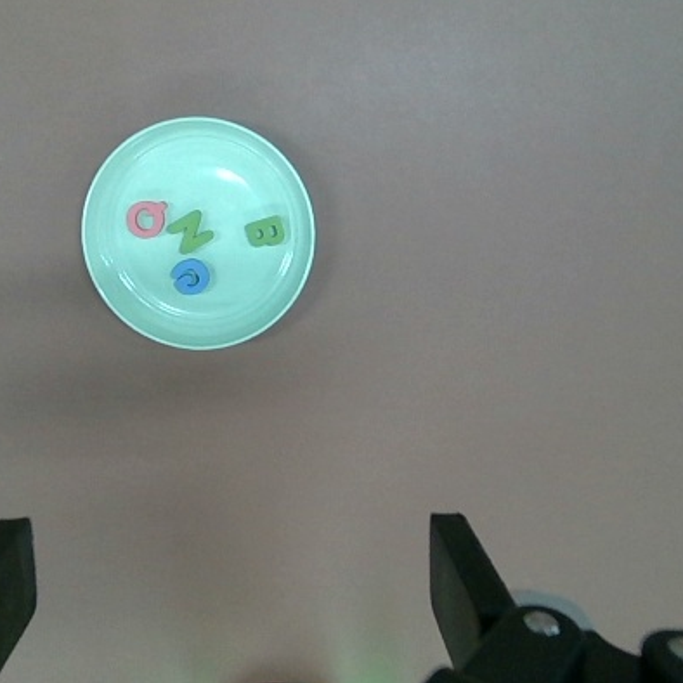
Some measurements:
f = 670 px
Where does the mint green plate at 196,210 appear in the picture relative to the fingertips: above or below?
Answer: In the picture, the mint green plate at 196,210 is above the fingertips.
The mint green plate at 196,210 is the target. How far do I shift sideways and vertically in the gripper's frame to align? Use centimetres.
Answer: The gripper should go 5.4 cm to the left and 7.4 cm up.
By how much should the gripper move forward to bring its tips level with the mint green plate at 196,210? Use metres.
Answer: Roughly 0.434 m ahead of the tips.
